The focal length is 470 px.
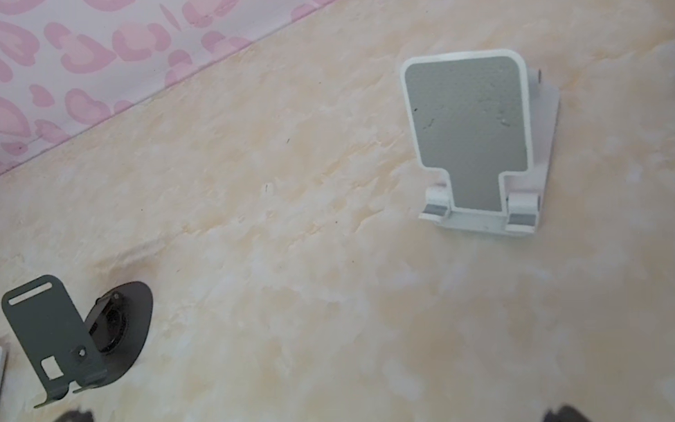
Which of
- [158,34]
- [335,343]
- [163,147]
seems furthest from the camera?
[158,34]

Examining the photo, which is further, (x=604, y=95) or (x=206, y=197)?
(x=206, y=197)

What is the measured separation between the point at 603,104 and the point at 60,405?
17.73 inches

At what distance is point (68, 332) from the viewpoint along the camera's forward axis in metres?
0.334

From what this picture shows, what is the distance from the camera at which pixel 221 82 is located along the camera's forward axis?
51.6cm

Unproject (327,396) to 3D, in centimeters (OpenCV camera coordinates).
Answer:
(-0.7, 10.2, 28.6)

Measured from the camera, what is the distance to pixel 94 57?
1.859 ft

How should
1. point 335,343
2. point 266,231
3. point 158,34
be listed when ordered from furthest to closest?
1. point 158,34
2. point 266,231
3. point 335,343

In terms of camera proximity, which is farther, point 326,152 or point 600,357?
point 326,152

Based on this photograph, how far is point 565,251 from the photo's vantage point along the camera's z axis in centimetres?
26.6

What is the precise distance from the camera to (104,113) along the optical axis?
0.637 metres

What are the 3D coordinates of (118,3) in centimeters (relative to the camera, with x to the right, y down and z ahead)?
(-25.7, -22.8, 51.5)

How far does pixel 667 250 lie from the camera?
24.6 centimetres

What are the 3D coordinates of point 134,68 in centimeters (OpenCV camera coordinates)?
(-26.7, -17.4, 58.5)

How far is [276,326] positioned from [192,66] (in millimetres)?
392

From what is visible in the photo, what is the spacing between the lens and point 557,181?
0.287 m

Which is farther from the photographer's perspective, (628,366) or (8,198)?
(8,198)

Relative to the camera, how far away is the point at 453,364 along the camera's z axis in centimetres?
26.4

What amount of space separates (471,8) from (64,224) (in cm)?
47.6

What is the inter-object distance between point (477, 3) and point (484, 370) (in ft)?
0.932

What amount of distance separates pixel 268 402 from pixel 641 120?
27.7 cm

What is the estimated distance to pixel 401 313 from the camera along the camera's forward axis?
0.291 metres

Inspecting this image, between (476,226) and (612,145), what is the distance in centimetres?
9.2
